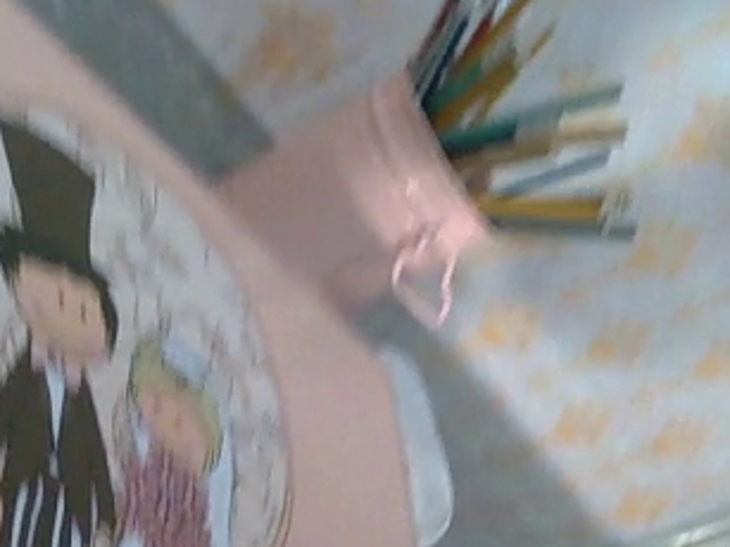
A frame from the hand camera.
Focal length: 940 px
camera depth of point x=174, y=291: 21.9 cm
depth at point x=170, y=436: 19.0 cm
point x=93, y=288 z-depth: 19.0 cm
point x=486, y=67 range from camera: 41.3 cm
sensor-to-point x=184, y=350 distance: 21.1 cm
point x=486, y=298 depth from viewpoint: 73.1 cm
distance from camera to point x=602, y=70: 61.9 cm
